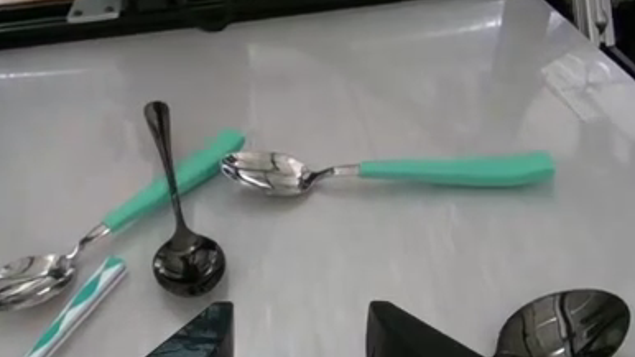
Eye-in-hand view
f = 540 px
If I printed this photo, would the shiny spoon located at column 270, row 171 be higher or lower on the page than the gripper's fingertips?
In the photo, the shiny spoon located at column 270, row 171 appears higher than the gripper's fingertips.
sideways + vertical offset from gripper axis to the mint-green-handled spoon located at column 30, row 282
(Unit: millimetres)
You'd move 124 mm left and 60 mm down.
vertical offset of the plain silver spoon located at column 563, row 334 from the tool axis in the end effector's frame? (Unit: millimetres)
It's 58 mm down in the gripper's frame.
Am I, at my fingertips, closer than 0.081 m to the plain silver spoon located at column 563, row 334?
No
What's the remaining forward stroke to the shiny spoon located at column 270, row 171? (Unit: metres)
Still 0.216 m.
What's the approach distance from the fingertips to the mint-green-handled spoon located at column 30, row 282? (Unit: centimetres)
About 15.7 cm, forward only.
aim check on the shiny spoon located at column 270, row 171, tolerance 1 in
Yes
